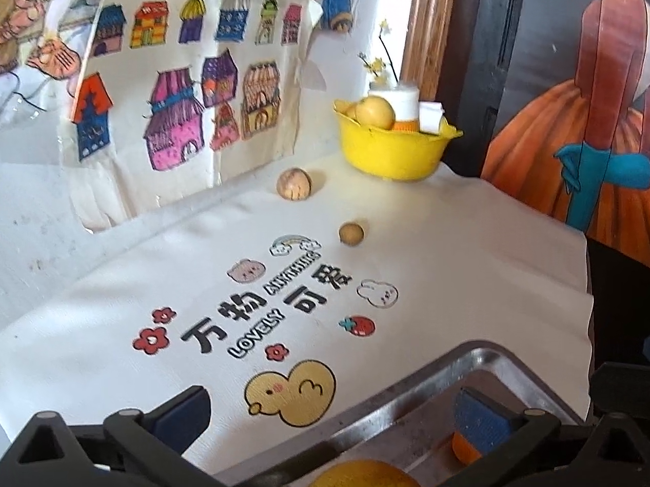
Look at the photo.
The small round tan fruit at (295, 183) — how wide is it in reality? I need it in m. Somewhere near 0.048 m.
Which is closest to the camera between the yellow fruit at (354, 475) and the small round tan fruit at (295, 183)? the yellow fruit
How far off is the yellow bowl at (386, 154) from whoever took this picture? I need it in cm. Somewhere near 54.6 cm.
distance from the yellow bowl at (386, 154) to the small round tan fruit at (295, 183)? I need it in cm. Roughly 15.8 cm.
